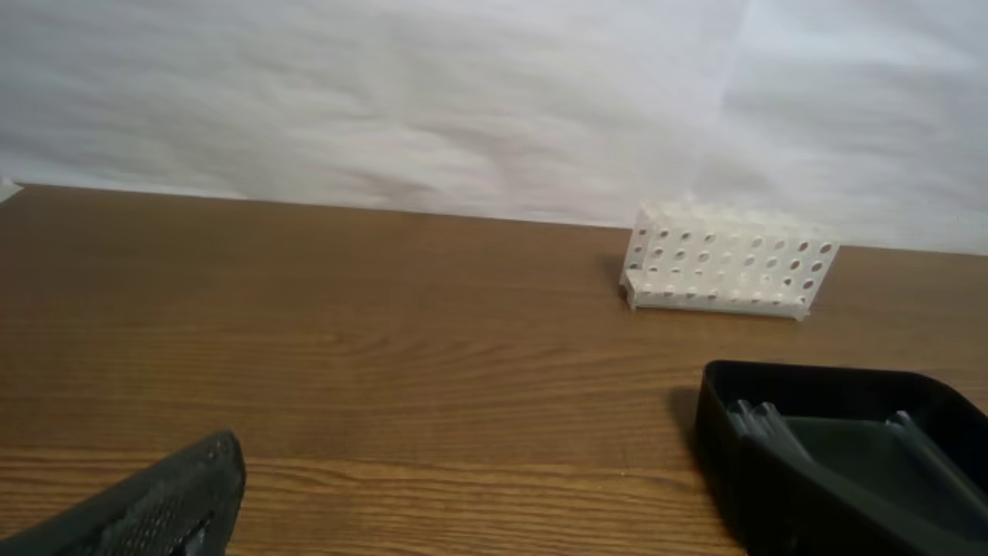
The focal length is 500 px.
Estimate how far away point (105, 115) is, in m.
0.56
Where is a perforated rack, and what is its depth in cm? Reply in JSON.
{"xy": [715, 260], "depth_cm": 46.2}
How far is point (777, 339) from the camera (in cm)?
46.0
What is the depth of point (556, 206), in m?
0.63
